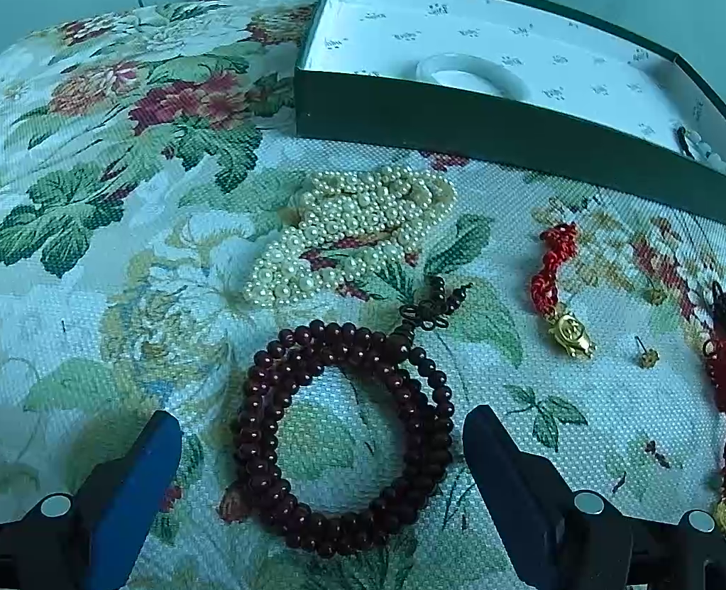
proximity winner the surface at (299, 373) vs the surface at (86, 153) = The surface at (299, 373).
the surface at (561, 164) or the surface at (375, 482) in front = The surface at (375, 482).
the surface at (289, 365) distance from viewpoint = 125 mm.
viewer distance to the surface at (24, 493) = 96 mm.
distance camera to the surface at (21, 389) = 115 mm.
